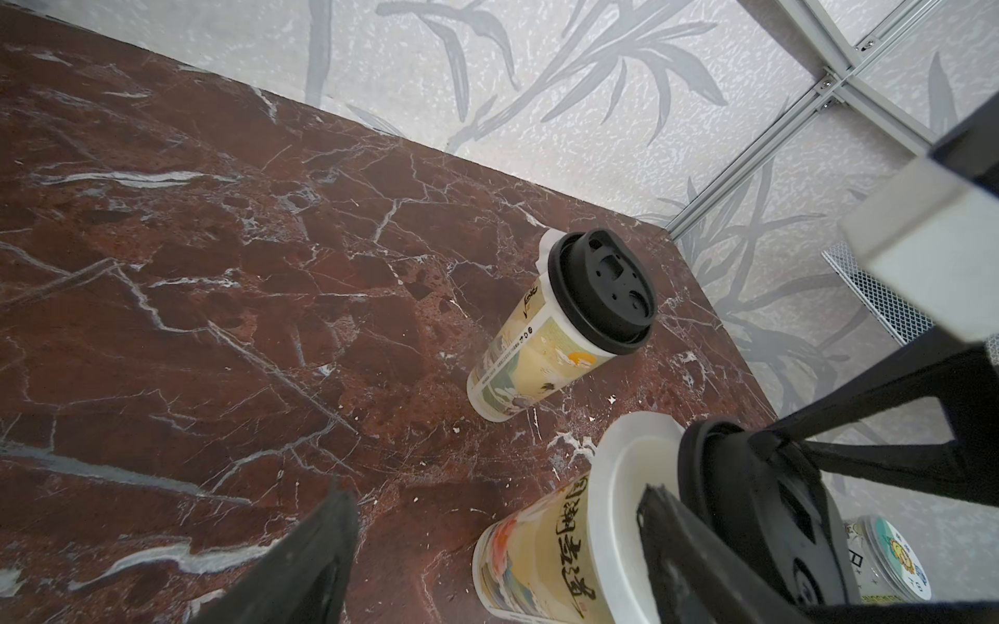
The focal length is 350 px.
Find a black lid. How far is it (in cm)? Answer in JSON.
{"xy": [601, 284], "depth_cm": 22.1}
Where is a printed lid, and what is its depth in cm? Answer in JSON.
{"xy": [896, 555], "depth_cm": 40.2}
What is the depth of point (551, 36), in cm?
49.9
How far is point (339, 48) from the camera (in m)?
0.446
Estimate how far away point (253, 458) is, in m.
0.241
